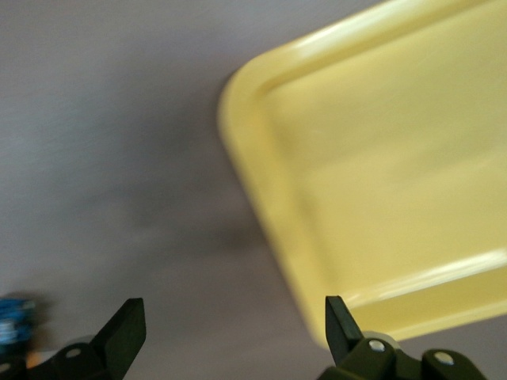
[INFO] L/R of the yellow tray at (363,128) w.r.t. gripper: right
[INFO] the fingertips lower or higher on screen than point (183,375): higher
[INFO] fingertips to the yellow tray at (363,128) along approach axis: 0.063 meters
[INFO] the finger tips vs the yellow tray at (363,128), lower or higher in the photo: lower
